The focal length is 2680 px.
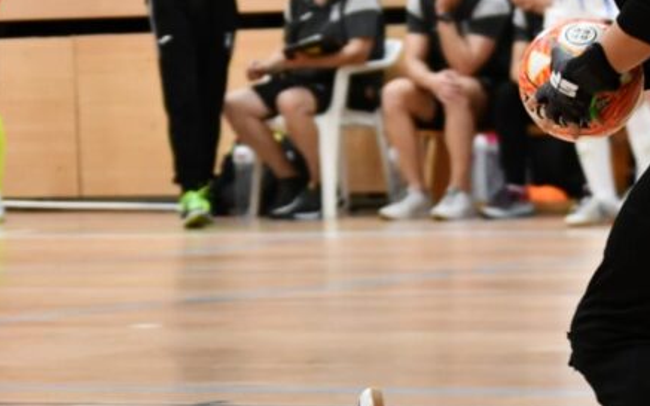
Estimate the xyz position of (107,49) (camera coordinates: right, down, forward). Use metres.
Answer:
(-1.40, -0.99, 17.30)

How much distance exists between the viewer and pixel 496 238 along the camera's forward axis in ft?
43.5

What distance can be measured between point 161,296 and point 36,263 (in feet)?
7.00

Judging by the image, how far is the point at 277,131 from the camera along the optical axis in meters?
16.2

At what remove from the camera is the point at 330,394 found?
7.17m

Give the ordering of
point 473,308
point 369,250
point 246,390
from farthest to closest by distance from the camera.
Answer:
point 369,250 → point 473,308 → point 246,390

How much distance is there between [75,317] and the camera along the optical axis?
977 cm

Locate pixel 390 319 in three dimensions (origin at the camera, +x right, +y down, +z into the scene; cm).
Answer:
(23, 40, 933)

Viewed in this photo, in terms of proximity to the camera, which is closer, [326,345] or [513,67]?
[326,345]

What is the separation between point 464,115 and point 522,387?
782cm

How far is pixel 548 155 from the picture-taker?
15.6 meters

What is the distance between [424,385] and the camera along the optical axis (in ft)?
24.2

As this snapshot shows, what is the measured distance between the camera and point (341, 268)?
11720mm

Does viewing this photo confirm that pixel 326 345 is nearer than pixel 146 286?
Yes

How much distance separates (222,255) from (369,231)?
1606 millimetres

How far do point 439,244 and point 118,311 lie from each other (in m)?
3.27

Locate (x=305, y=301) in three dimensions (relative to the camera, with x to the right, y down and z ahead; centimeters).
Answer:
(-7, 37, 1013)

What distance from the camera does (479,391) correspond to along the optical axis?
7.23 meters

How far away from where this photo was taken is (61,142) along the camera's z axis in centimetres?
1753

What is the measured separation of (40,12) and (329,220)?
314cm

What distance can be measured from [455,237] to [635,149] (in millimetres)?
1378

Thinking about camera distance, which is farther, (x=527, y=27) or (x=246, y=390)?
(x=527, y=27)

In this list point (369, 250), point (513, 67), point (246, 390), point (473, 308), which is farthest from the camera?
point (513, 67)
